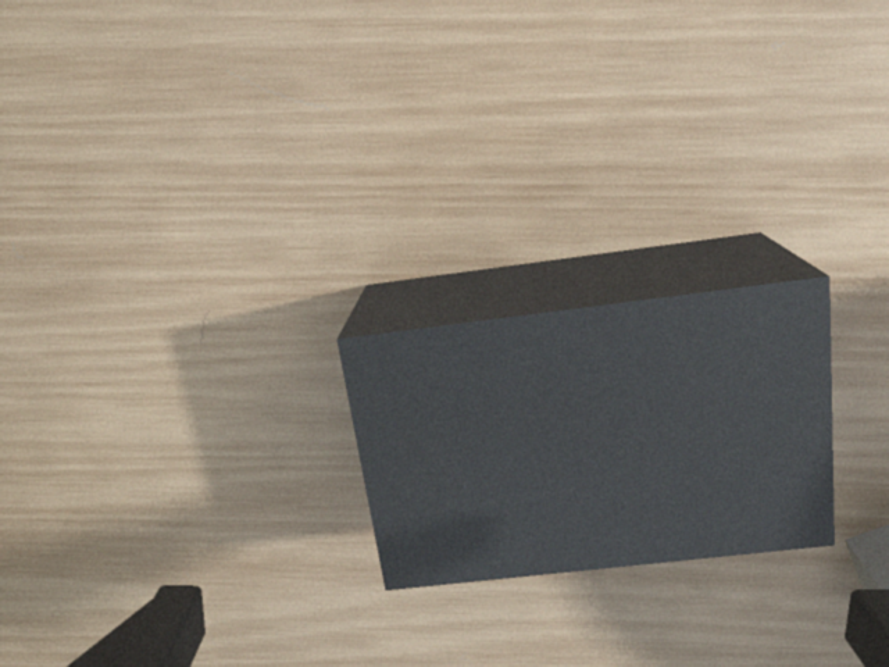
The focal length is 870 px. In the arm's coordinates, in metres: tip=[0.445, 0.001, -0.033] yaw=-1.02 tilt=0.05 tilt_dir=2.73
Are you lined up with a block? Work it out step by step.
Block: pixel (595, 412)
Spot straight below the gripper: (514, 454)
Error right in the image ~ 0.015 m
Error up in the image ~ 0.009 m
Image right, in the arm's axes = (cos(yaw), sin(yaw)) = (cos(-1.02), sin(-1.02)) = (0.523, -0.852)
Image up, in the arm's axes = (-sin(yaw), cos(yaw)) = (0.852, 0.523)
Move = error right * image right + error up * image up = 0.015 * (0.523, -0.852) + 0.009 * (0.852, 0.523) = (0.016, -0.008) m
Target = tip + move = (0.445, 0.001) + (0.016, -0.008) = (0.461, -0.007) m
Distance to move = sqrt(0.016**2 + (-0.008)**2) = 0.018 m
Lined up (within 0.02 m)? 0.018 < 0.02, so yes
